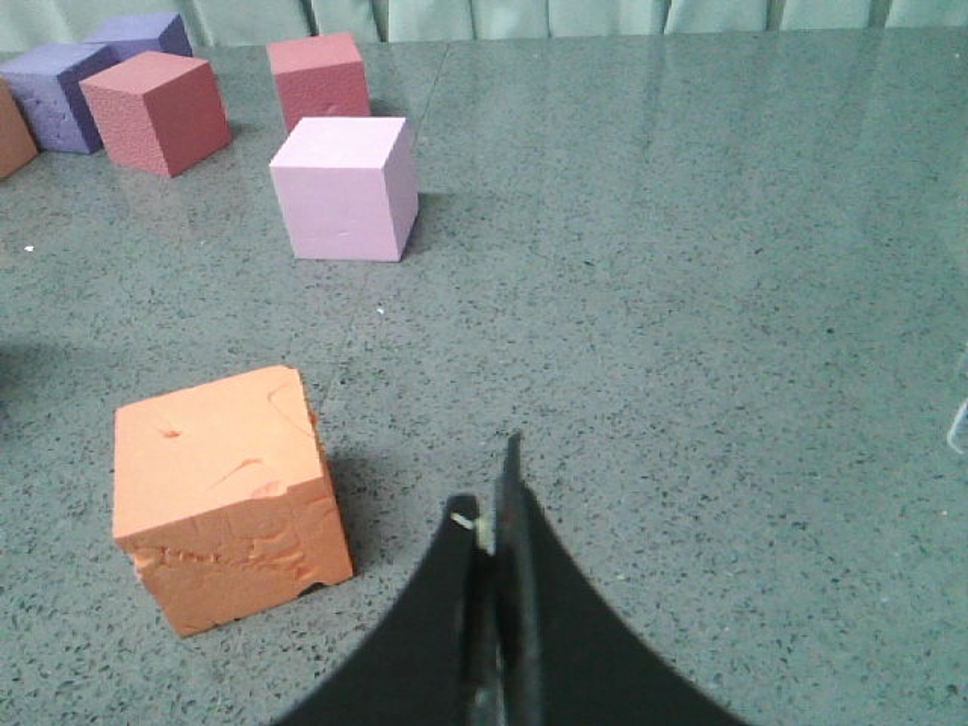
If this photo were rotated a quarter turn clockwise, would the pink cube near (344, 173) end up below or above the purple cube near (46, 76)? Below.
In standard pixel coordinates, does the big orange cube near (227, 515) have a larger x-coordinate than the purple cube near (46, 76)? Yes.
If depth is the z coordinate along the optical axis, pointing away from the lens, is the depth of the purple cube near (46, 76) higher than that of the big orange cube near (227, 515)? Yes.
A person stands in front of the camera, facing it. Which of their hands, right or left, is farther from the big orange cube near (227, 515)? Left.
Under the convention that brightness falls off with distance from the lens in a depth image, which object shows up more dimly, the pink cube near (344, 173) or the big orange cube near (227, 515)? The pink cube.
